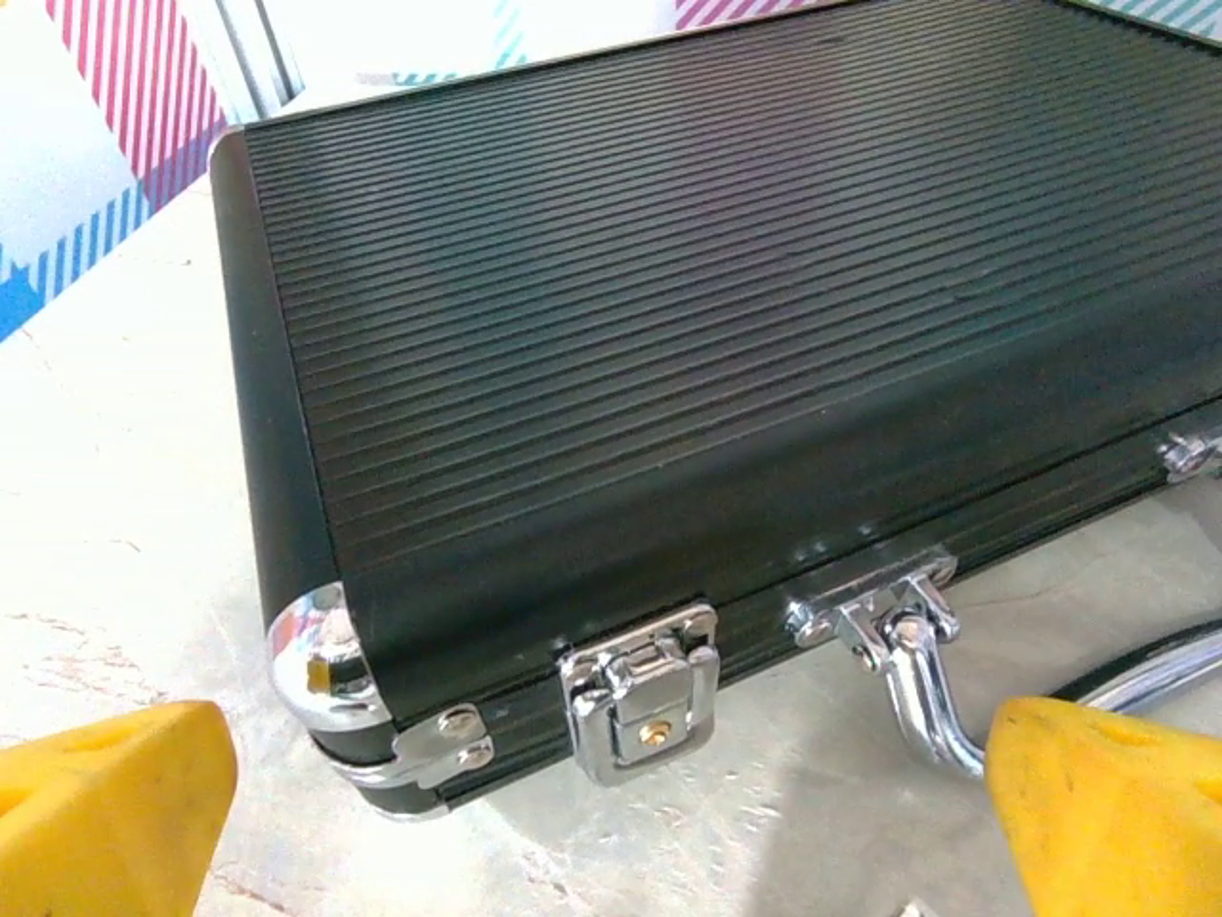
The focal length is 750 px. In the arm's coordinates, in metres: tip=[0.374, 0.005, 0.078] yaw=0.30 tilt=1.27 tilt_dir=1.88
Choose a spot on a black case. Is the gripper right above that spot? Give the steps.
Black case: pixel (726, 325)
Going straight down, the gripper lands at: (617, 898)
Gap right in the picture ≈ 0.024 m
Gap up in the picture ≈ 0.080 m
Picture right, in the arm's axes = (cos(yaw), sin(yaw)) = (cos(0.30), sin(0.30)) = (0.955, 0.296)
Picture up, in the arm's axes = (-sin(yaw), cos(yaw)) = (-0.296, 0.955)
Move = gap right × picture right + gap up × picture up = 0.024 × (0.955, 0.296) + 0.080 × (-0.296, 0.955) = (-0.001, 0.084) m
Goal = tip + move = (0.374, 0.005) + (-0.001, 0.084) = (0.373, 0.089) m
Distance to move = √((-0.001)² + 0.084²) = 0.084 m
Lined up (within 0.02 m)? 0.084 ≥ 0.02, so no
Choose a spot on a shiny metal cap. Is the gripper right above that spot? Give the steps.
Shiny metal cap: pixel (321, 650)
Going straight down, the gripper lands at: (617, 898)
Gap right in the picture ≈ -0.040 m
Gap up in the picture ≈ 0.014 m
Picture right, in the arm's axes = (cos(yaw), sin(yaw)) = (cos(0.30), sin(0.30)) = (0.955, 0.296)
Picture up, in the arm's axes = (-sin(yaw), cos(yaw)) = (-0.296, 0.955)
Move = gap right × picture right + gap up × picture up = -0.040 × (0.955, 0.296) + 0.014 × (-0.296, 0.955) = (-0.042, 0.002) m
Goal = tip + move = (0.374, 0.005) + (-0.042, 0.002) = (0.332, 0.007) m
Distance to move = √((-0.042)² + 0.002²) = 0.042 m
Lined up (within 0.02 m)? 0.042 ≥ 0.02, so no
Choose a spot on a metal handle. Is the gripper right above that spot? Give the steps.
Metal handle: pixel (917, 669)
Going straight down, the gripper lands at: (617, 898)
Gap right in the picture ≈ 0.055 m
Gap up in the picture ≈ 0.028 m
Picture right, in the arm's axes = (cos(yaw), sin(yaw)) = (cos(0.30), sin(0.30)) = (0.955, 0.296)
Picture up, in the arm's axes = (-sin(yaw), cos(yaw)) = (-0.296, 0.955)
Move = gap right × picture right + gap up × picture up = 0.055 × (0.955, 0.296) + 0.028 × (-0.296, 0.955) = (0.044, 0.043) m
Goal = tip + move = (0.374, 0.005) + (0.044, 0.043) = (0.418, 0.048) m
Distance to move = √(0.044² + 0.043²) = 0.062 m
Lined up (within 0.02 m)? 0.062 ≥ 0.02, so no
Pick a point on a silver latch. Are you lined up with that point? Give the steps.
Silver latch: pixel (646, 707)
Going straight down, the gripper lands at: (617, 898)
Gap right in the picture ≈ 0.006 m
Gap up in the picture ≈ 0.018 m
Picture right, in the arm's axes = (cos(yaw), sin(yaw)) = (cos(0.30), sin(0.30)) = (0.955, 0.296)
Picture up, in the arm's axes = (-sin(yaw), cos(yaw)) = (-0.296, 0.955)
Move = gap right × picture right + gap up × picture up = 0.006 × (0.955, 0.296) + 0.018 × (-0.296, 0.955) = (0.000, 0.019) m
Goal = tip + move = (0.374, 0.005) + (0.000, 0.019) = (0.374, 0.024) m
Distance to move = √(0.000² + 0.019²) = 0.019 m
Lined up (within 0.02 m)? 0.019 < 0.02, so yes
